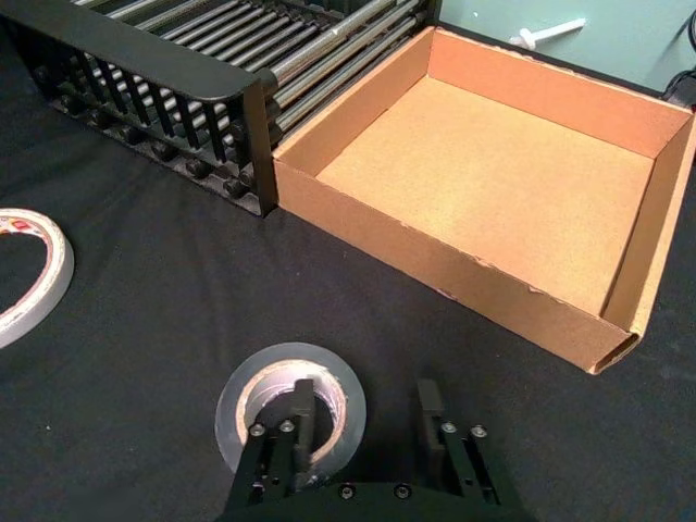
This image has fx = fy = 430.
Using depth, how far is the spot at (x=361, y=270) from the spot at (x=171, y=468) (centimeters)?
That's roughly 13.1 cm.
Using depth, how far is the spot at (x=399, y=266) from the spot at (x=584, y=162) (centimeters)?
That's roughly 17.0 cm.
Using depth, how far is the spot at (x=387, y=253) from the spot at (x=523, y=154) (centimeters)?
That's roughly 14.4 cm.
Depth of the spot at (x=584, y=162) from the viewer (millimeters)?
Maybe 302 mm.
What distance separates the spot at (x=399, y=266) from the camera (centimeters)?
Somewhere near 23.8 cm.
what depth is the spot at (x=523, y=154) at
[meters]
Approximately 0.305 m.
